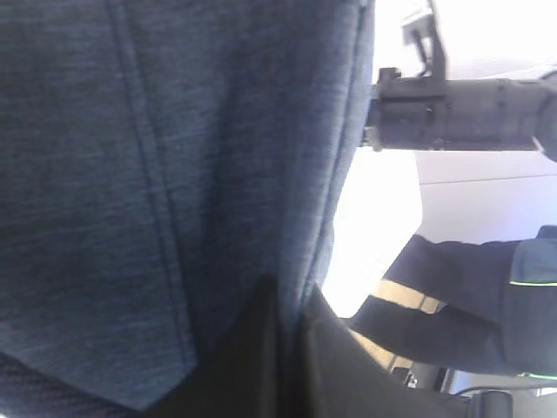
[request] Tell me the distance from the viewpoint to the spot at pixel 271,346. [centimetres]
[reply] 8.4 cm
[request] Tell me: the spot at pixel 270,399 or the spot at pixel 311,314, which is nearer the camera?
[reply] The spot at pixel 270,399
[request] What depth does the camera see the spot at pixel 243,361 at? [centimetres]
[reply] 7.7 cm
[request] How far is the spot at pixel 270,399 to the spot at pixel 305,283? [centimetres]
[reply] 3.9 cm
[request] So how far away from us is the spot at pixel 320,401 in this picture? [centimetres]
[reply] 6.4 cm
